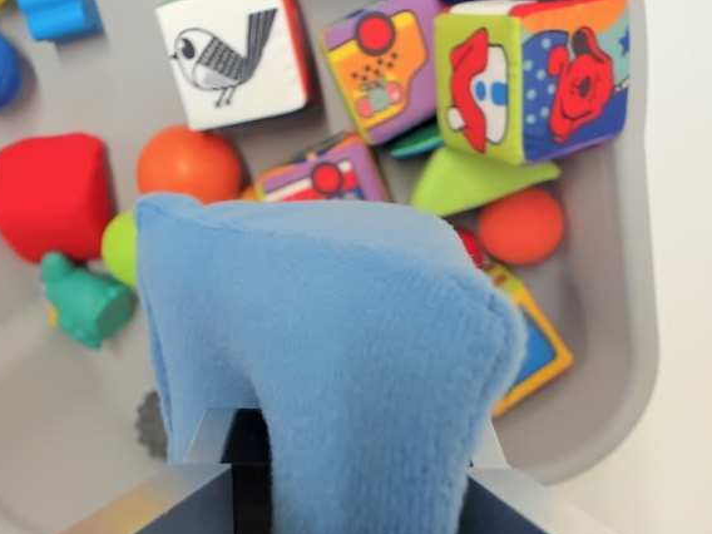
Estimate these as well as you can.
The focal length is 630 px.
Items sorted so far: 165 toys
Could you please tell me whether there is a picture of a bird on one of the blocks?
Yes, one of the blocks shows a black and white bird.
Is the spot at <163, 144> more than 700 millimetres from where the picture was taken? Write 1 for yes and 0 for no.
0
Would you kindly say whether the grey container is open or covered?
The grey container is open at the top.
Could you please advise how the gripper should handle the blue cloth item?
Grip it firmly but gently, since it is soft and can fold or droop.
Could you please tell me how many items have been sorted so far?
165 toys
